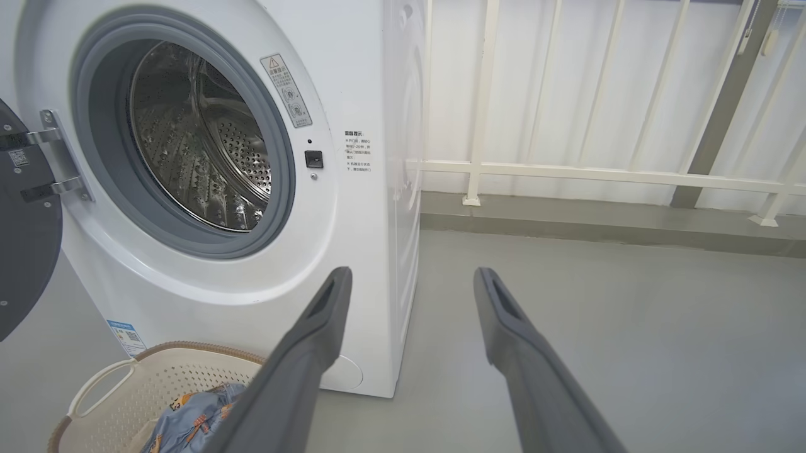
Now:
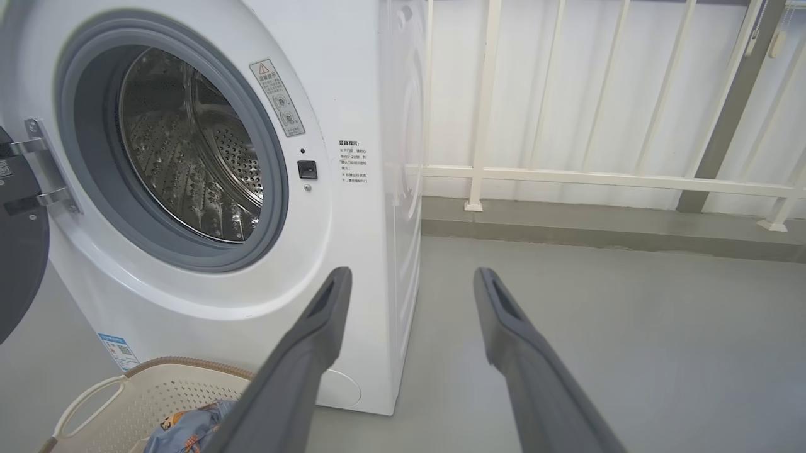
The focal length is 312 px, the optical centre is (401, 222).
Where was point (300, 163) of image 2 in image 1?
[306, 153]
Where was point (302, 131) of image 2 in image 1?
[309, 122]
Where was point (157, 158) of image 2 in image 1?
[164, 150]
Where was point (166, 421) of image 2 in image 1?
[175, 402]
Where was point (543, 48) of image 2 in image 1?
[540, 45]
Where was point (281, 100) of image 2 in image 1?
[289, 93]
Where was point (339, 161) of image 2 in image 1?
[344, 151]
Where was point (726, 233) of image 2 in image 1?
[718, 227]
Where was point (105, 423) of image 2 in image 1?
[116, 404]
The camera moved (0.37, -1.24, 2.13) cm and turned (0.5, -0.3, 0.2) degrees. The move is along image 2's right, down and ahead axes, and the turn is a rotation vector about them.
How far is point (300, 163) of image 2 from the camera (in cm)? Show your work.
Same point in image 1: (306, 153)
Lens distortion: small
Without the rotation = (306, 153) rotated by (-0.5, 0.3, -0.2) degrees = (308, 156)
Disparity in x = 308 - 300 = 8 px, too small to triangulate
Estimated depth ≈ 35.4 cm
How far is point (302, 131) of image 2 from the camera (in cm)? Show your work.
Same point in image 1: (309, 122)
Lens distortion: small
Without the rotation = (309, 122) rotated by (-0.5, 0.3, -0.2) degrees = (311, 125)
Disparity in x = 311 - 302 = 9 px, too small to triangulate
Estimated depth ≈ 33.8 cm
